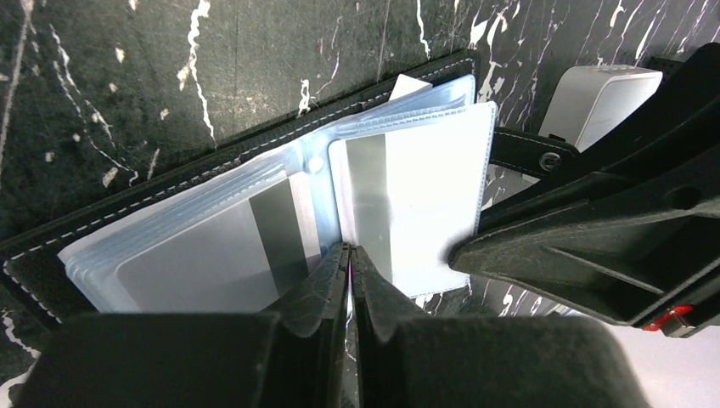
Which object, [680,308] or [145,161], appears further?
[680,308]

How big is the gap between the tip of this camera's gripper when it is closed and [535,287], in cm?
8.3

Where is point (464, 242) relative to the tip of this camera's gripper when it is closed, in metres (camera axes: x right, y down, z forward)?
(0.050, -0.003, 0.007)

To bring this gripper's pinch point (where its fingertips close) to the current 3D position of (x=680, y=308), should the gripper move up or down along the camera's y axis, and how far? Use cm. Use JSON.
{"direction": "down", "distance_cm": 2.3}

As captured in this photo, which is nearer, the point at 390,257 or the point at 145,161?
the point at 145,161

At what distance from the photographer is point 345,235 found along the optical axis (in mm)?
136

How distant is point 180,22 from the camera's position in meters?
0.08

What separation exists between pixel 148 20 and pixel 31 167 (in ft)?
0.13

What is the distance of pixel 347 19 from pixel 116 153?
0.230ft

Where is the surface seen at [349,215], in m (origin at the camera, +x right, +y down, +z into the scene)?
(-0.001, 0.003, 0.131)

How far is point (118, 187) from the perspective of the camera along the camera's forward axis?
0.09 m

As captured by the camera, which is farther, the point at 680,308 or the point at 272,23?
the point at 680,308

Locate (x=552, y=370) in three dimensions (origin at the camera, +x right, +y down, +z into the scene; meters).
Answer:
(0.017, 0.014, 0.031)

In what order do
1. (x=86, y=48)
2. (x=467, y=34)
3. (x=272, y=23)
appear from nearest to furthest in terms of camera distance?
(x=86, y=48) < (x=272, y=23) < (x=467, y=34)

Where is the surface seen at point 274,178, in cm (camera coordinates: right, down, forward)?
(-2.2, -0.8, 10.4)

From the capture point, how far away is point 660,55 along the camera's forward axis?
289mm

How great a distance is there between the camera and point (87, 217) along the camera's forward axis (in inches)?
3.35

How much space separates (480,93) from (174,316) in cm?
16.0

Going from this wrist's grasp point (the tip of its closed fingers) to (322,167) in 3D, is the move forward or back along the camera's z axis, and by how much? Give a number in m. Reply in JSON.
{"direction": "back", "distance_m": 0.032}

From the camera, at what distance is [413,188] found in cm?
13.5

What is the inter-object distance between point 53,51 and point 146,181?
0.03 m

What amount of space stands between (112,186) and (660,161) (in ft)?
0.60

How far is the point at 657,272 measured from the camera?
14.1 cm

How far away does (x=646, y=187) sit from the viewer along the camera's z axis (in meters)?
0.12

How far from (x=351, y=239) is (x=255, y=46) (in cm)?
7.4

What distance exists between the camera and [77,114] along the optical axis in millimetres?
76

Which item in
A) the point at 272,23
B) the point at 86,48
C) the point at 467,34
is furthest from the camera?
the point at 467,34
